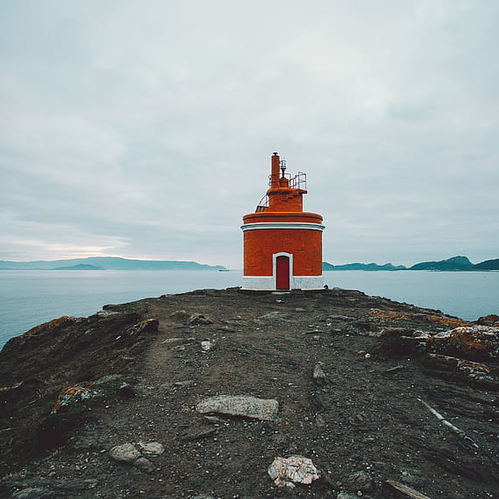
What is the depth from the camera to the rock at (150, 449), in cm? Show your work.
Opposite edges: (139, 449), (164, 448)
True size parallel to the image plane ≈ 31.9 cm
Size in the image = sqrt((164 - 139)^2 + (449 - 448)^2) = 25 px
Focal length ≈ 350 px
Distance = focal length * true size / size in the image = 350 * 31.9 / 25 = 446.6 cm
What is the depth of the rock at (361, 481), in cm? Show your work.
Opposite edges: (346, 482), (373, 482)
True size parallel to the image plane ≈ 28.5 cm
Size in the image = 373 - 346 = 27 px
Distance = focal length * true size / size in the image = 350 * 28.5 / 27 = 369.4 cm
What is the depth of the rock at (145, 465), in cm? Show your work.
Opposite edges: (135, 460), (154, 470)
True size parallel to the image plane ≈ 25.1 cm
Size in the image = sqrt((154 - 135)^2 + (470 - 460)^2) = 21 px
Distance = focal length * true size / size in the image = 350 * 25.1 / 21 = 418.3 cm
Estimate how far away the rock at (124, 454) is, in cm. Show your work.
Opposite edges: (108, 453), (140, 453)
True size parallel to the image plane ≈ 39.1 cm
Size in the image = 140 - 108 = 32 px
Distance = focal length * true size / size in the image = 350 * 39.1 / 32 = 427.7 cm
